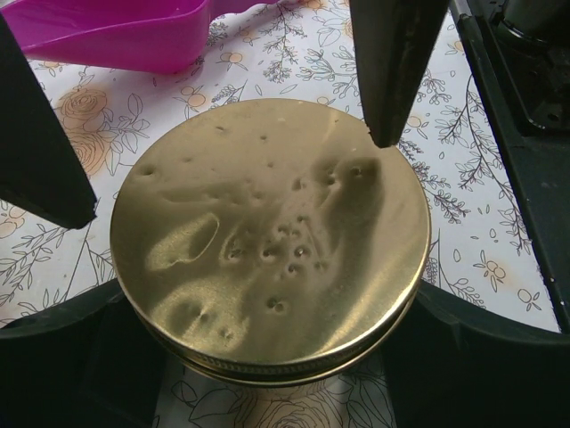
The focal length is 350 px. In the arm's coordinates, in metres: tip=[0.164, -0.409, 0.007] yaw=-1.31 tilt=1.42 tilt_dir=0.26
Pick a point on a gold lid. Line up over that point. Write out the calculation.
Gold lid: pixel (270, 234)
Going straight down, the gripper lands at: (274, 259)
Offset right in the image ≈ -0.003 m
Offset up in the image ≈ -0.022 m, ignoring height (the point only appears above the landing spot because of the viewpoint)
Image right, in the arm's axes = (cos(yaw), sin(yaw)) = (cos(-1.31), sin(-1.31)) = (0.258, -0.966)
Image up, in the arm's axes = (-sin(yaw), cos(yaw)) = (0.966, 0.258)
Move = offset right × image right + offset up × image up = -0.003 × (0.258, -0.966) + (-0.022) × (0.966, 0.258) = (-0.022, -0.003) m
Target = tip + move = (0.164, -0.409) + (-0.022, -0.003) = (0.142, -0.412) m
Length of the move = √((-0.022)² + (-0.003)²) = 0.022 m
Lined up before moving (within 0.02 m)? 0.022 ≥ 0.02, so no
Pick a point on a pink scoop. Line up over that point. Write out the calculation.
Pink scoop: pixel (153, 36)
Going straight down, the gripper lands at: (274, 259)
Offset right in the image ≈ -0.065 m
Offset up in the image ≈ 0.112 m
Image right, in the arm's axes = (cos(yaw), sin(yaw)) = (cos(-1.31), sin(-1.31)) = (0.258, -0.966)
Image up, in the arm's axes = (-sin(yaw), cos(yaw)) = (0.966, 0.258)
Move = offset right × image right + offset up × image up = -0.065 × (0.258, -0.966) + 0.112 × (0.966, 0.258) = (0.091, 0.092) m
Target = tip + move = (0.164, -0.409) + (0.091, 0.092) = (0.255, -0.317) m
Length of the move = √(0.091² + 0.092²) = 0.129 m
Lined up before moving (within 0.02 m)? 0.129 ≥ 0.02, so no
